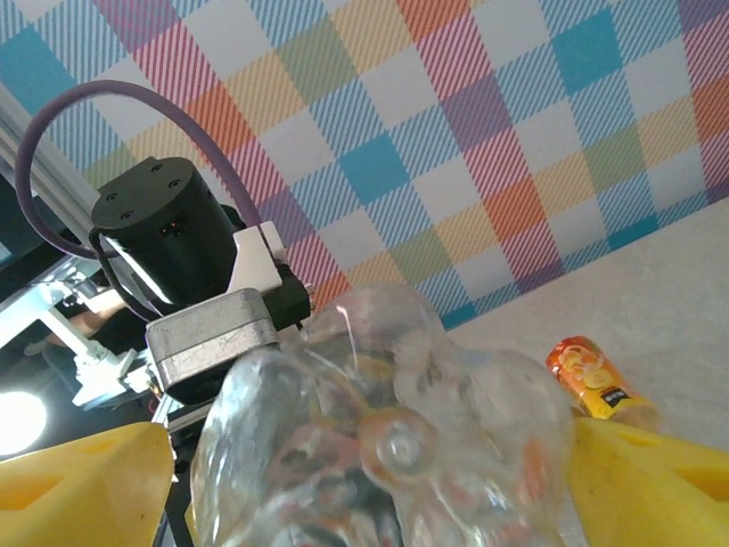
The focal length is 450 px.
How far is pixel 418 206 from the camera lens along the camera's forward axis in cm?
73.0

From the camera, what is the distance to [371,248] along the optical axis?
2.493ft

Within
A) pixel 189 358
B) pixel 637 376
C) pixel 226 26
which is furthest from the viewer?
pixel 226 26

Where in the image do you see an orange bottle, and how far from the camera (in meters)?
[592,382], 0.485 meters

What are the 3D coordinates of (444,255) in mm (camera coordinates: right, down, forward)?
(148, -33, 776)

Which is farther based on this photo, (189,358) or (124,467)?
(189,358)

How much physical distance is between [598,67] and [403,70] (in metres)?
0.288

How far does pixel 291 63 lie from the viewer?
2.035 feet

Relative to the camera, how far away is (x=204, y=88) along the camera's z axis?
62.7 cm

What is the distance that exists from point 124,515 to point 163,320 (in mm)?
87

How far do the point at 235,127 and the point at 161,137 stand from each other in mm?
110

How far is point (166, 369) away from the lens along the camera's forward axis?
0.487ft

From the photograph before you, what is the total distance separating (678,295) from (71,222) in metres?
0.887

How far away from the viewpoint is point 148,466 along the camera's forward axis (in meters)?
0.084

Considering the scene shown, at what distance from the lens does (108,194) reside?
232 mm

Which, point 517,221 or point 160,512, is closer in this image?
point 160,512

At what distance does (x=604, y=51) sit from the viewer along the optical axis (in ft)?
2.098

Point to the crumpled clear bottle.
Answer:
(387, 445)

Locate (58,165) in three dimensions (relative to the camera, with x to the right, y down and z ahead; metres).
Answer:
(-0.449, -0.163, 0.662)
